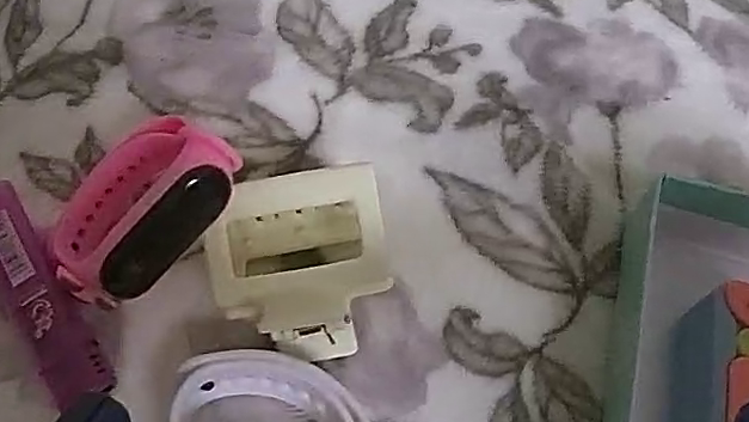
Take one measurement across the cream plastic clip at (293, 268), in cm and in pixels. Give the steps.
Actual size ≈ 5.0 cm
Endpoints: (211, 283), (385, 252)
Size in pixels = √((385 - 211)² + (283 - 252)²) = 177 px
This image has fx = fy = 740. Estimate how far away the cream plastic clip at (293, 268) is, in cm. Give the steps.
Distance = focal length × actual size / size in pixels = 740 × 5.0 / 177 = 20.9 cm
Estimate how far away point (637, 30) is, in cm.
29.8
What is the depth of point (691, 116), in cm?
28.1
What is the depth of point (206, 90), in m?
0.25
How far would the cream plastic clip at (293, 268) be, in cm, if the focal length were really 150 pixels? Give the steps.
Distance = focal length × actual size / size in pixels = 150 × 5.0 / 177 = 4.2 cm
